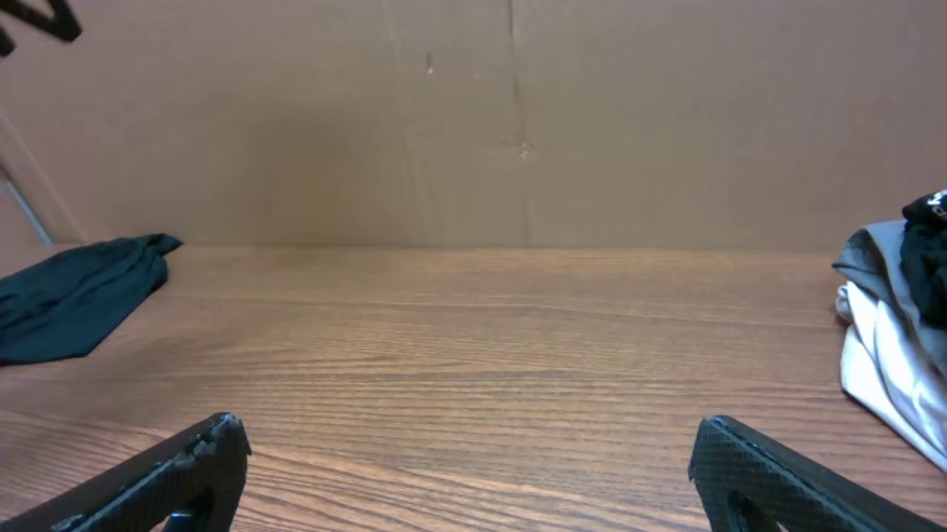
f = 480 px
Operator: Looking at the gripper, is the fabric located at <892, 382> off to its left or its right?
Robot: right
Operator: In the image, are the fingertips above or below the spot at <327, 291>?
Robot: below
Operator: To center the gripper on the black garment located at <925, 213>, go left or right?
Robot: right
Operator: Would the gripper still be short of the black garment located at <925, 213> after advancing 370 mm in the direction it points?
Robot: nope
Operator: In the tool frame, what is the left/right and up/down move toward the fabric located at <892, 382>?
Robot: right: 282 mm; down: 133 mm
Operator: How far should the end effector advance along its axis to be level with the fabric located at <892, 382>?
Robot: 186 mm
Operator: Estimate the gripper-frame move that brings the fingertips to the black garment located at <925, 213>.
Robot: right: 326 mm; down: 38 mm; forward: 257 mm
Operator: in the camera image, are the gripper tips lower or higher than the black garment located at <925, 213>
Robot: lower
